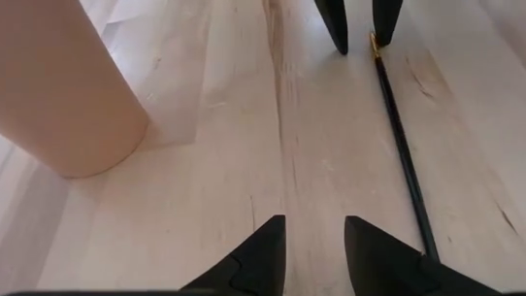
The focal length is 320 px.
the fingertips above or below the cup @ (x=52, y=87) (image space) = below
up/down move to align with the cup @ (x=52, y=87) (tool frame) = 1.8 in up
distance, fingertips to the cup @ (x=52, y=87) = 4.9 in
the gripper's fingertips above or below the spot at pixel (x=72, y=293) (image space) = above
